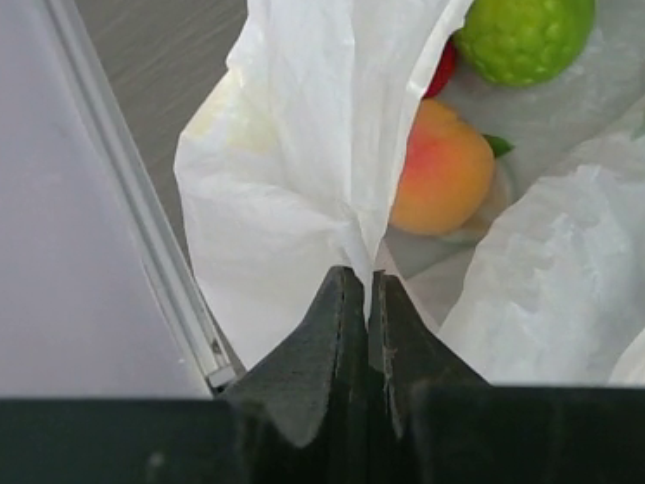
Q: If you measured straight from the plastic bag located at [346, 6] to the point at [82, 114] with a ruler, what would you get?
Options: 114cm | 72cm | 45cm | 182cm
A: 45cm
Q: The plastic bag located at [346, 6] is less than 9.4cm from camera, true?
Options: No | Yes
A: No
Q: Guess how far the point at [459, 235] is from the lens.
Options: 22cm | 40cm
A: 40cm
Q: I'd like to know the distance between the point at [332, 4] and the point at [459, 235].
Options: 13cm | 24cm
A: 24cm
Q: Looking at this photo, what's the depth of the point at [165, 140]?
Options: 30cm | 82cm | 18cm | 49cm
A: 49cm
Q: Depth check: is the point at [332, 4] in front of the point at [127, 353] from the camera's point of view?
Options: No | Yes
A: Yes
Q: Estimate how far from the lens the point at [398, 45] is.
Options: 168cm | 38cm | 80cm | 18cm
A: 18cm
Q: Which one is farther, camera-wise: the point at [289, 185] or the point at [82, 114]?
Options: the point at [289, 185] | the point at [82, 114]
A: the point at [82, 114]
